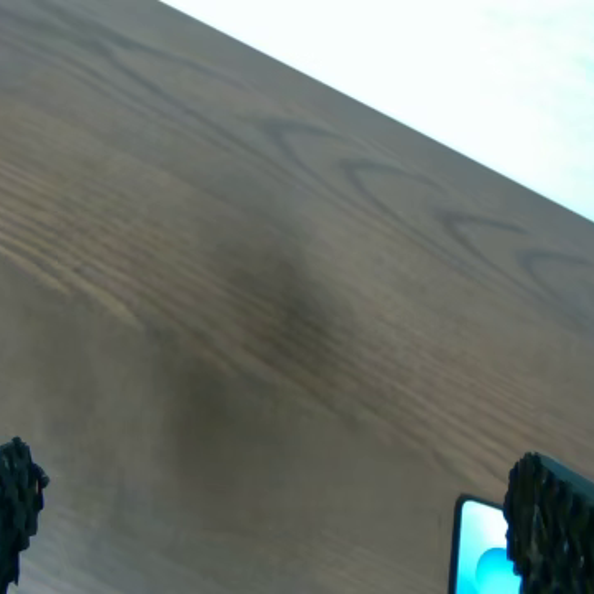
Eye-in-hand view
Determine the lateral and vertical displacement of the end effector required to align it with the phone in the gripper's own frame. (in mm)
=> 152 millimetres to the right, 271 millimetres down
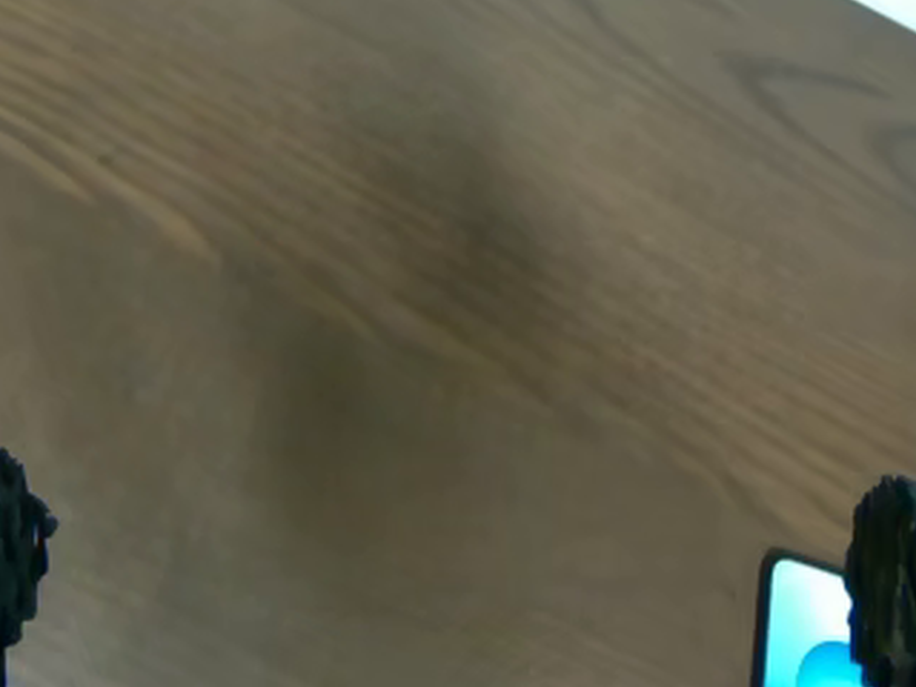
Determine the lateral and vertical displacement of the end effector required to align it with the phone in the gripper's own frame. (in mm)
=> 152 millimetres to the right, 271 millimetres down
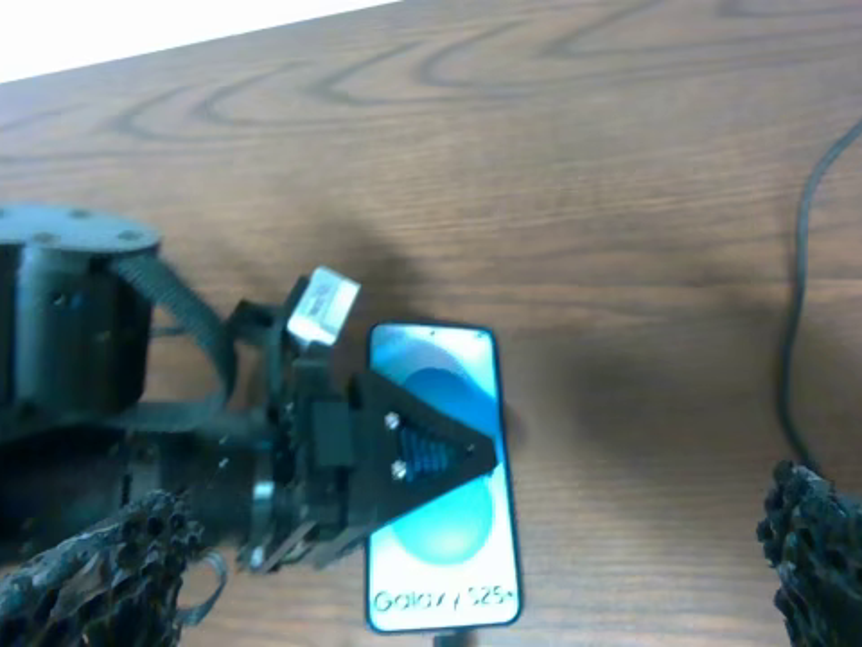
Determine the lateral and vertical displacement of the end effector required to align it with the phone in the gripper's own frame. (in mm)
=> 6 millimetres to the left, 145 millimetres down
